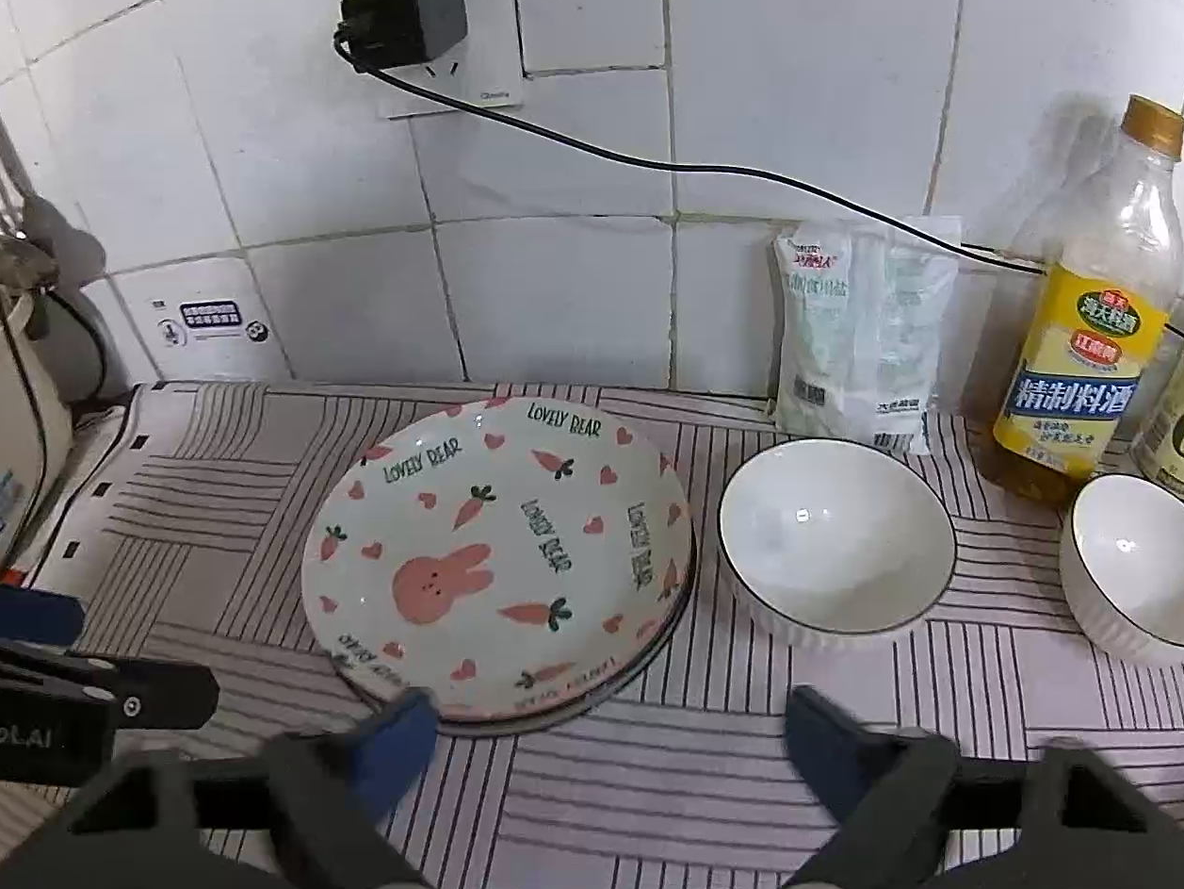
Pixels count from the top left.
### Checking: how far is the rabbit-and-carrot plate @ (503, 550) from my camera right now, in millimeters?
366mm.

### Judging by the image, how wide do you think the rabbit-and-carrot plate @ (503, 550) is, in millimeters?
194mm.

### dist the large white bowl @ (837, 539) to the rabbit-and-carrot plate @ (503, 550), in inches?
6.9in.

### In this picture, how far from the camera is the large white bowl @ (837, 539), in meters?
0.358m.

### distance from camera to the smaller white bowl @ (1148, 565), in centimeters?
32.6cm.

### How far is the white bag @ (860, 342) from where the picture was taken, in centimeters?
35.8cm.

